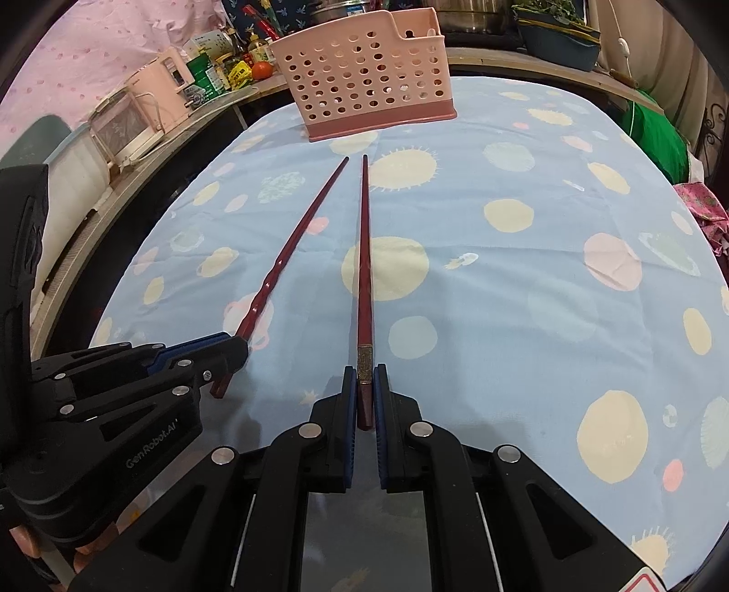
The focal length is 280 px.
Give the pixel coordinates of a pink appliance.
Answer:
(168,86)

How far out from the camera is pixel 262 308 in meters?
0.18

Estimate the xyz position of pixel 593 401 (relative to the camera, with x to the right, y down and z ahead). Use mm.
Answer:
(108, 46, 96)

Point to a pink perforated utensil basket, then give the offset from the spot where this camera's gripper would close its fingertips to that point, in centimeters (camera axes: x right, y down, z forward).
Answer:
[368,68], offset (0.1, -28.9, 9.1)

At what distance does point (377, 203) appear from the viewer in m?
0.20

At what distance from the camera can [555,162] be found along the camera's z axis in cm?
18.6

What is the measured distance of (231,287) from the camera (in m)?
0.20

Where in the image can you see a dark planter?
[560, 41]

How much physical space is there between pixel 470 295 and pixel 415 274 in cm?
3.5

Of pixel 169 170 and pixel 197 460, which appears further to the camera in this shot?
pixel 169 170

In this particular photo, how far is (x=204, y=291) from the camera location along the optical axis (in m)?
0.20

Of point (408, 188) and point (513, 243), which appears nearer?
point (513, 243)

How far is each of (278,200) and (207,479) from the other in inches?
9.65

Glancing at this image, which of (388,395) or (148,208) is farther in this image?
(148,208)

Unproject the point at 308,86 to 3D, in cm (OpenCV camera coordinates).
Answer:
(-6.6, -24.9, 24.4)

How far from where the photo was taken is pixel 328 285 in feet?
0.56

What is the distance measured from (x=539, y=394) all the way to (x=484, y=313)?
50mm

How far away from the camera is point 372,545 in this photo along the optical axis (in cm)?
9.0

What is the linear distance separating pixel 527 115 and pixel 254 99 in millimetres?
648

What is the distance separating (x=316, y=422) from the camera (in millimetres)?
84
